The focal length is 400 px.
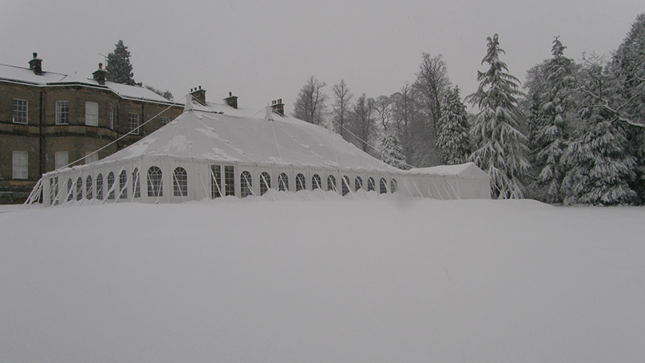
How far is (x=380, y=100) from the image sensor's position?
38.9m

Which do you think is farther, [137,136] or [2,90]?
[137,136]

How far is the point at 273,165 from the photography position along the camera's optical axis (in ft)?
53.4

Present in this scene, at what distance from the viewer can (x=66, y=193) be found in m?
17.2

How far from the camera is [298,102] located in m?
39.4

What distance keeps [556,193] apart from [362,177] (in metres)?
15.4

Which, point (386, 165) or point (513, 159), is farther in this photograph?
point (513, 159)

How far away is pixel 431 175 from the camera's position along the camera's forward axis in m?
21.5

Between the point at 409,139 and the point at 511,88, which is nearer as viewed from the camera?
the point at 511,88

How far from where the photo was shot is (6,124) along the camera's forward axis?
20.5 meters

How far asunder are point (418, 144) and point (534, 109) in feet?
31.8

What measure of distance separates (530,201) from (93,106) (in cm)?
2392

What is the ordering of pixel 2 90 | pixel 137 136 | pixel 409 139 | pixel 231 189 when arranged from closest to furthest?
pixel 231 189 < pixel 2 90 < pixel 137 136 < pixel 409 139

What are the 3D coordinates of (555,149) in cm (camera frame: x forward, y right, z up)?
(2592, 1508, 207)

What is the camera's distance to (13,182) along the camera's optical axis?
20.1 meters

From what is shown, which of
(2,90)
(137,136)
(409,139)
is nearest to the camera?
(2,90)

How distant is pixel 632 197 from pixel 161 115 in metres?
27.9

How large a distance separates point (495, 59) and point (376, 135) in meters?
14.8

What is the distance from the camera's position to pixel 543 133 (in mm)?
27266

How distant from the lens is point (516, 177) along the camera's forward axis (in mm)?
26797

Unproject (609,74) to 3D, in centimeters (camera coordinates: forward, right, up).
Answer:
(2241, 1611, 599)

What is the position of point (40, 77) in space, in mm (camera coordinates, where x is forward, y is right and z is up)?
(21969, -15485, 5693)

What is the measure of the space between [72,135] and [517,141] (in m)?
26.1
